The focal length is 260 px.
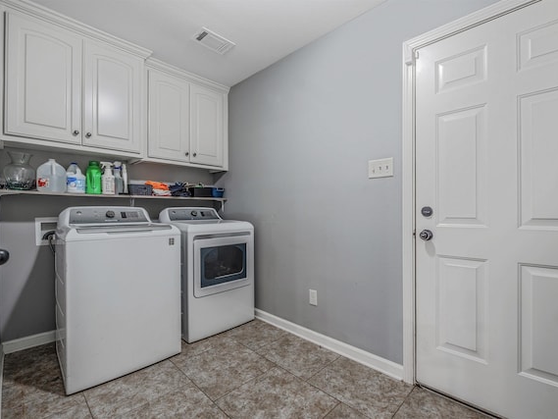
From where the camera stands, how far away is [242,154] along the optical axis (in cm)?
277

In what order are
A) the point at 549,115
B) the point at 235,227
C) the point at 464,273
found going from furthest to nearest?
the point at 235,227, the point at 464,273, the point at 549,115

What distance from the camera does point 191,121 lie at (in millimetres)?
2631

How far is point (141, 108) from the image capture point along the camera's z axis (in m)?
2.25

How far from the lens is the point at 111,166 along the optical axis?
2.29 meters

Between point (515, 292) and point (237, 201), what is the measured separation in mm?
2295

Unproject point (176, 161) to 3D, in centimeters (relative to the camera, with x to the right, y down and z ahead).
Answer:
(-99, -46, 251)

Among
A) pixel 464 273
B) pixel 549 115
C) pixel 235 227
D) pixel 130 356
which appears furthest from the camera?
pixel 235 227

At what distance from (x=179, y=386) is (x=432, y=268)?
5.44ft

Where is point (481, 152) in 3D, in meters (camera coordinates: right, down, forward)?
(1.06, -0.30, 1.36)

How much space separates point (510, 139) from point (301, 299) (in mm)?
1731

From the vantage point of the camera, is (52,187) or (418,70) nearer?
(418,70)

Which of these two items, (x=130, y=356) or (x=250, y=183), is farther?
(x=250, y=183)

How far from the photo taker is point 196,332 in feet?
6.85

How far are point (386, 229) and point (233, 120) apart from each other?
6.59 feet

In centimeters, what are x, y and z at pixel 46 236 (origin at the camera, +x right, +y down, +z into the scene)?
(-184, 22, 208)

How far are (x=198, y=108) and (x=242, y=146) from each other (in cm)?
58

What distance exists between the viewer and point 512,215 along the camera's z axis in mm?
1279

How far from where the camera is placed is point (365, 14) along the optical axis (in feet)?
5.88

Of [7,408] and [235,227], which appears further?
[235,227]

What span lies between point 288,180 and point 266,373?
1468 mm

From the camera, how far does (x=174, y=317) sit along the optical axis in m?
1.89

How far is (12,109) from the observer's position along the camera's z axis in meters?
1.69
